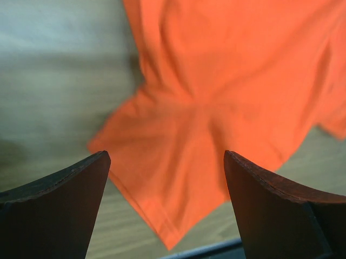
> If the end effector travels 0.04 m straight along where it's pointed, does it stop short of the orange-red t-shirt @ (216, 97)? True or false?
true
> Is the orange-red t-shirt @ (216, 97) on the left or right of the gripper as seen in the photo?
right
